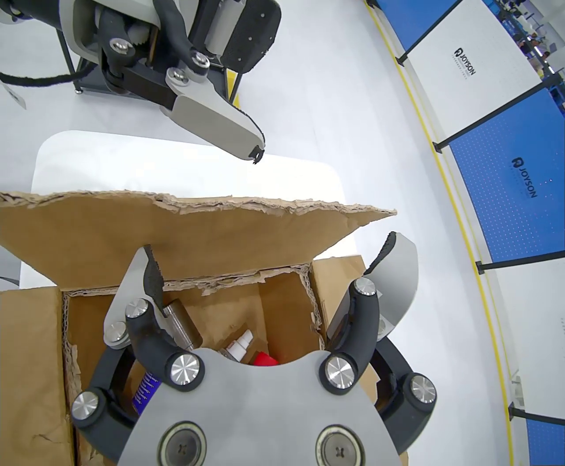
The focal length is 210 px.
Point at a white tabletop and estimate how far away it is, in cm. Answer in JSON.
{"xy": [88, 162], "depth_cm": 32.3}
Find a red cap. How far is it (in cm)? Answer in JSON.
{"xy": [265, 358], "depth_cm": 31.1}
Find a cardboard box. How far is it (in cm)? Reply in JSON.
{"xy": [282, 308], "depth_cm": 29.9}
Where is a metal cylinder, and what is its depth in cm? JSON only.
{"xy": [181, 325], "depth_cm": 27.8}
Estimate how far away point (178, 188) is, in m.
0.369
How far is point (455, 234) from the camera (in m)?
1.976
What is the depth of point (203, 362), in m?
0.061
